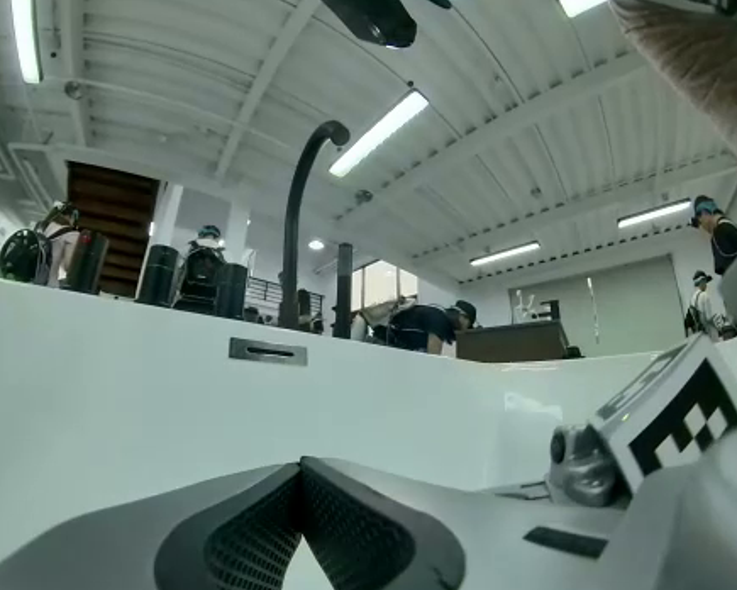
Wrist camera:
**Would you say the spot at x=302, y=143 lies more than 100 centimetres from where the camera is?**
yep

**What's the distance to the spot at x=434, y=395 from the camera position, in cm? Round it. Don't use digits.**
fifty-two centimetres

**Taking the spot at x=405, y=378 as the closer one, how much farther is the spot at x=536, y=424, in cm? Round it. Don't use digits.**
twenty centimetres

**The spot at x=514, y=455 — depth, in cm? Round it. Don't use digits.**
sixty-seven centimetres

